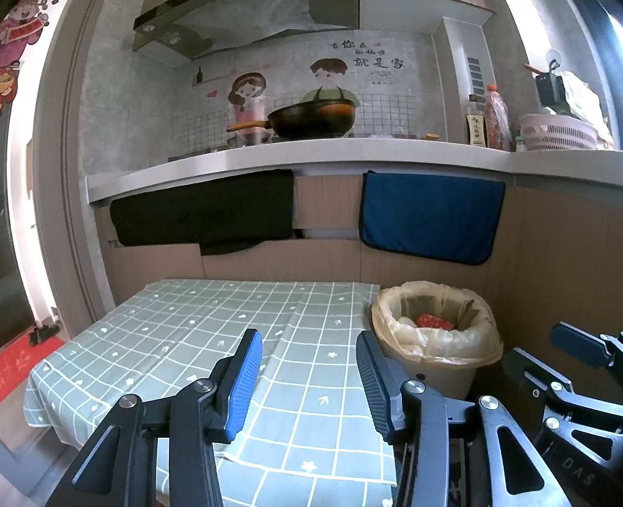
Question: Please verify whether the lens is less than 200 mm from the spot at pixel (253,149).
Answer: No

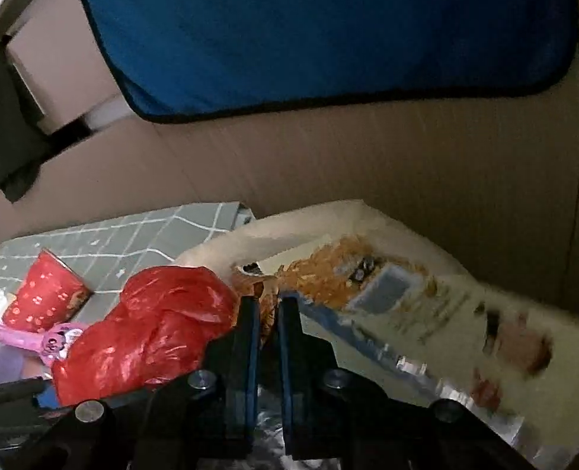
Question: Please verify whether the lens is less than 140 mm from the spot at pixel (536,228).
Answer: No

